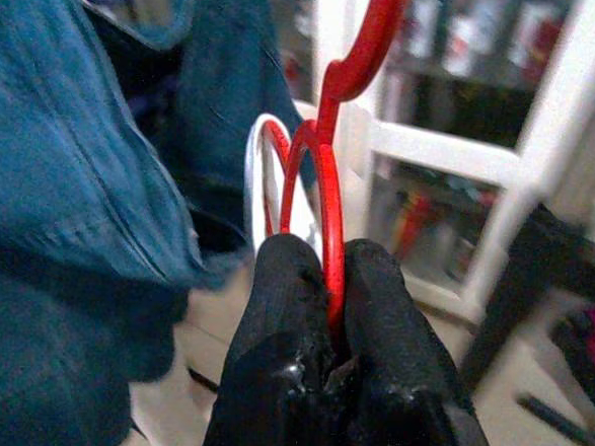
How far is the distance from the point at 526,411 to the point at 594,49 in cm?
72.7

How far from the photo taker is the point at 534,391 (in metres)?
0.92

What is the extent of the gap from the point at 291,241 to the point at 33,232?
14.0cm

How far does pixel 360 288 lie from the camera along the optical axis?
0.07 m

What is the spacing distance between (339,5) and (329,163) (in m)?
0.67

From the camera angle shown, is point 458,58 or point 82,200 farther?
point 458,58

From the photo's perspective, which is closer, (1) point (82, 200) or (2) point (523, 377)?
(1) point (82, 200)

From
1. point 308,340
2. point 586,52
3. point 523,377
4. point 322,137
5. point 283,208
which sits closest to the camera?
point 308,340

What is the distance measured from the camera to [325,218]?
0.286ft

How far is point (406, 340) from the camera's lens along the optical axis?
0.208 feet

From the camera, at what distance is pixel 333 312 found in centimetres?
7.7

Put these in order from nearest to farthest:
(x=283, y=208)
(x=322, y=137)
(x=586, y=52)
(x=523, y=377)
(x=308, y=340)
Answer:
(x=308, y=340)
(x=322, y=137)
(x=283, y=208)
(x=586, y=52)
(x=523, y=377)

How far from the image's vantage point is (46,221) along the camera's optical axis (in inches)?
6.82

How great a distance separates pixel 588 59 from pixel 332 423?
66.3cm

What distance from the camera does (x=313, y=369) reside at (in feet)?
0.20

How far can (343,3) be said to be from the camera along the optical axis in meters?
0.66

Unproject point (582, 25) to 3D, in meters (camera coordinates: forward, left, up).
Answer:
(0.529, -0.363, 0.252)

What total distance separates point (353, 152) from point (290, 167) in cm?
68.8

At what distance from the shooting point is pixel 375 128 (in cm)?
76.9

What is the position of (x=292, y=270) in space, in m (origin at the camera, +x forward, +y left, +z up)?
(0.077, 0.001, -0.009)

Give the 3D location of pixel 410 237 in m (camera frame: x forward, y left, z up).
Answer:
(1.014, -0.274, -0.036)

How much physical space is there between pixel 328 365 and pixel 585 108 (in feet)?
2.25

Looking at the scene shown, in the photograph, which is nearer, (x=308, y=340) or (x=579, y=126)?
(x=308, y=340)
